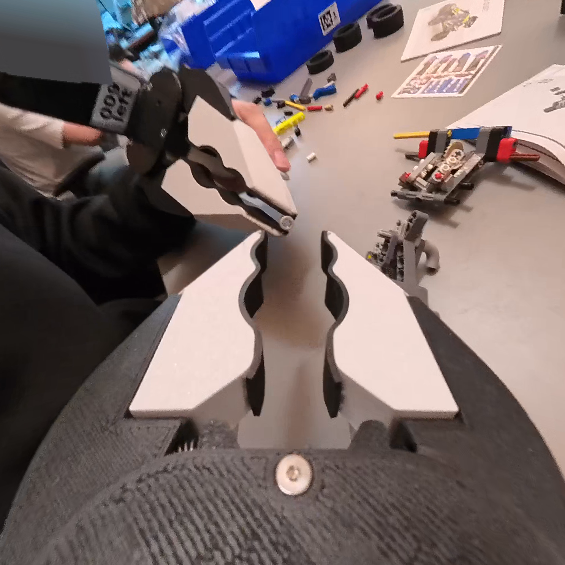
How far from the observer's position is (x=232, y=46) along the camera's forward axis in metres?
0.590

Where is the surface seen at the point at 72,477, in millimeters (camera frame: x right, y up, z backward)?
(-36, -33, -57)

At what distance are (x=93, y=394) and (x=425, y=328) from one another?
81 mm

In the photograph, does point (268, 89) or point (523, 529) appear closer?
point (523, 529)

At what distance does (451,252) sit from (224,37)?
653mm

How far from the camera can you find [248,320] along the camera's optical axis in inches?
3.34

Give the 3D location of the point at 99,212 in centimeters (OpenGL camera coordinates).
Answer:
(-20.5, 8.2, -34.9)

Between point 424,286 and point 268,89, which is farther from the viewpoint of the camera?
point 268,89

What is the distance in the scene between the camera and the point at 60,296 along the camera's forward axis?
25.7cm

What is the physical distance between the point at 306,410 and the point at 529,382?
0.115 metres

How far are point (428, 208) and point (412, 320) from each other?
0.173 m

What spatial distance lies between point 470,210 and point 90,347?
11.82 inches

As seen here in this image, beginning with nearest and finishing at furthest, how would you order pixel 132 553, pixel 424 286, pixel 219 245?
pixel 132 553, pixel 424 286, pixel 219 245

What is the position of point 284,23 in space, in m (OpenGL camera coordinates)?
(0.004, 0.403, -0.445)

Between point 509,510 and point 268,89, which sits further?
point 268,89

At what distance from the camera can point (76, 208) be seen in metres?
0.371

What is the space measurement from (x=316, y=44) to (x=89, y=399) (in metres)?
0.616

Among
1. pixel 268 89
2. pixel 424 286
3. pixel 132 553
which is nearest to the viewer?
pixel 132 553

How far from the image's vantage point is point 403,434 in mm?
64

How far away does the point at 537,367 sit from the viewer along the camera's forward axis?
14.6 cm

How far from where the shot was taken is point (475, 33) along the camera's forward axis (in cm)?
31.7

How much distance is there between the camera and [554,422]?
0.134 m

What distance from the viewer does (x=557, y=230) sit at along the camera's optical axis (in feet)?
0.568
